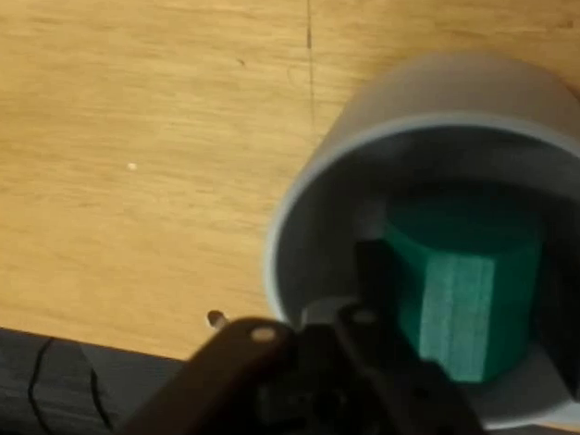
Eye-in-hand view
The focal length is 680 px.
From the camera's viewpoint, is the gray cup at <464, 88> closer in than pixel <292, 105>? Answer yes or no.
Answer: Yes.
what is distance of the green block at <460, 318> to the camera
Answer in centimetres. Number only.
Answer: 14.7
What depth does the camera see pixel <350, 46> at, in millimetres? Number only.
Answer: 187
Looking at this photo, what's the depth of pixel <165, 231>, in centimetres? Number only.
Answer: 24.5
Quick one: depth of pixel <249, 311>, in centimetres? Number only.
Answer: 25.2
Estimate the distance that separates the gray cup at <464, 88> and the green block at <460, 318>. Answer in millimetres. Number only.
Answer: 51
